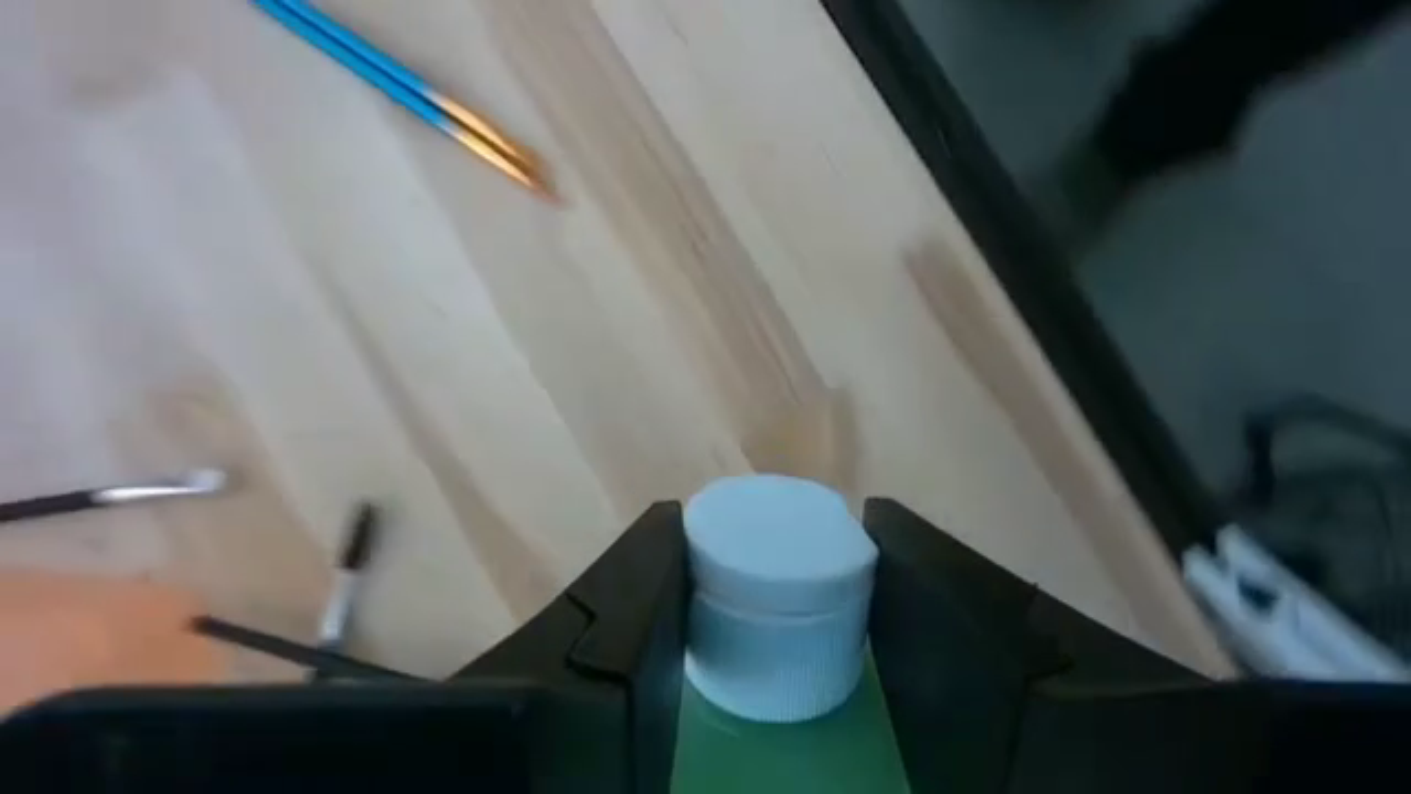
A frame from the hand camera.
In real life, the white cap is about three centimetres long.
Edge to edge, the white cap spans two centimetres.
